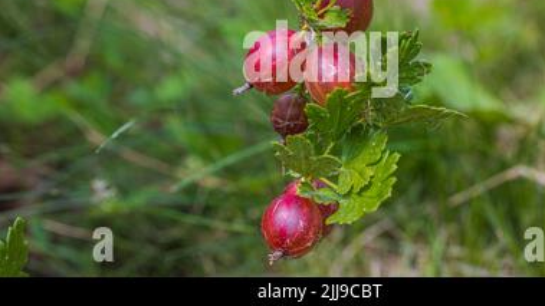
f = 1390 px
Q: distance between the ripe red gooseberry at <291, 226> and the point at <296, 210>?
Answer:
About 0.5 centimeters
what depth is the ripe red gooseberry at <291, 226> at
Answer:
About 41.3 centimeters
Tell me the distance from the viewpoint to the point at <368, 62>.
Answer:
About 40.7 centimeters
Determine the distance from the point at <319, 130> to the point at <368, 62>.
Answer:
About 2.4 centimeters
The point at <296, 224> is how far from the camera?
Answer:
About 41.3 centimeters
